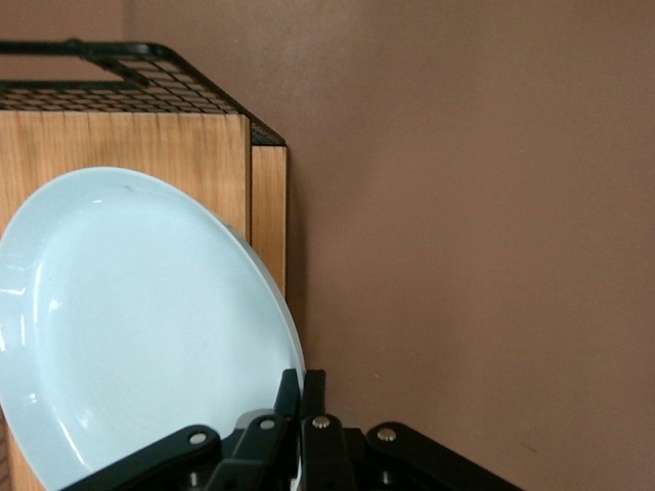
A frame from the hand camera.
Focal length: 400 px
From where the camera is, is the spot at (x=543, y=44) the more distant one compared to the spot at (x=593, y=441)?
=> No.
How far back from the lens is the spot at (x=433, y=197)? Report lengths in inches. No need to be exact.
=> 15 in.
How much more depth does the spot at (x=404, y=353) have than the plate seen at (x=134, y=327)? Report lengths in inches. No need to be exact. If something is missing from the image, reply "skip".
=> 8 in.
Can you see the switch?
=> No.
